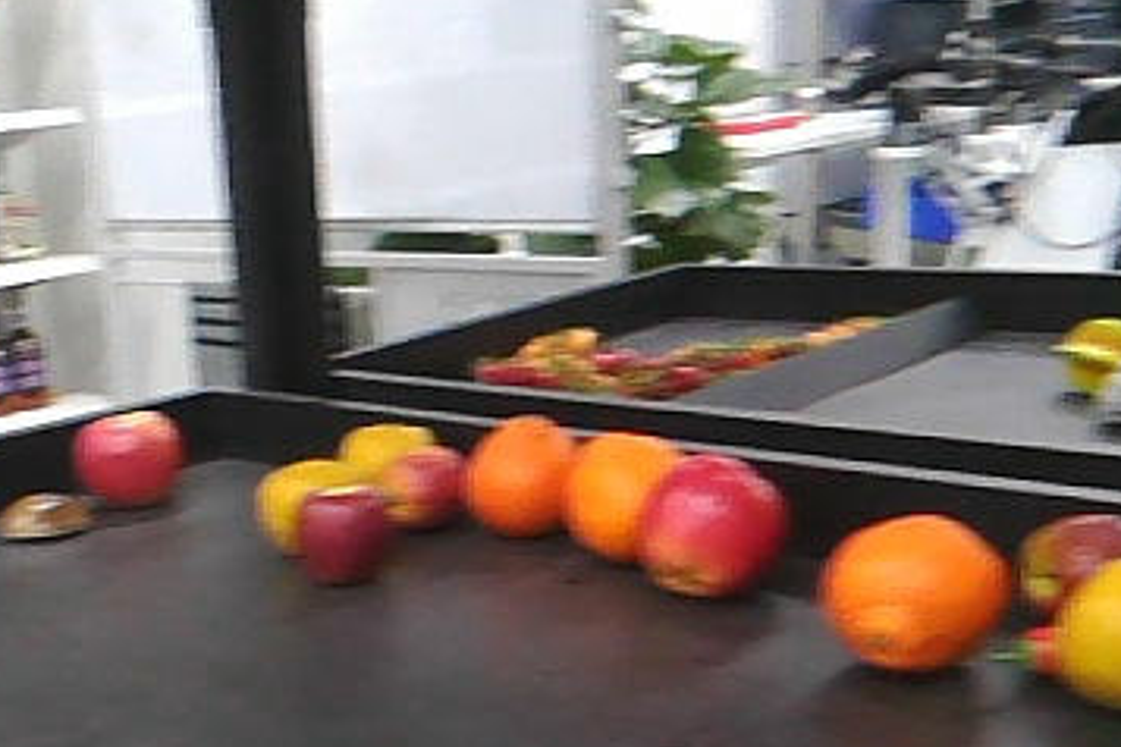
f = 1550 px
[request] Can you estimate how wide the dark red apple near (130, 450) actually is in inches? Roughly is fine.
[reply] 4
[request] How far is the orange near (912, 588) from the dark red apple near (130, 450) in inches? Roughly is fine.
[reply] 29
